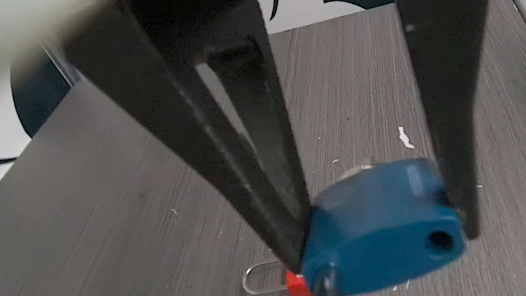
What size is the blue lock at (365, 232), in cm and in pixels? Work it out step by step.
Actual size ≈ 3.6 cm
Endpoints: (303, 256), (446, 202)
Size in the image = √((446 - 303)² + (256 - 202)²) = 153 px
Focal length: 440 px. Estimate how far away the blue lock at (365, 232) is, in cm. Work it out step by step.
Depth = focal length · actual size / size in the image = 440 · 3.6 / 153 = 10.4 cm
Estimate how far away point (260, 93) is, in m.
0.130
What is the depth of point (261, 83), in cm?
13.0
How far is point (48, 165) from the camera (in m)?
0.609
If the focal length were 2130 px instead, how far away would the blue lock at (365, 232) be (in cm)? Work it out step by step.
Depth = focal length · actual size / size in the image = 2130 · 3.6 / 153 = 50.1 cm
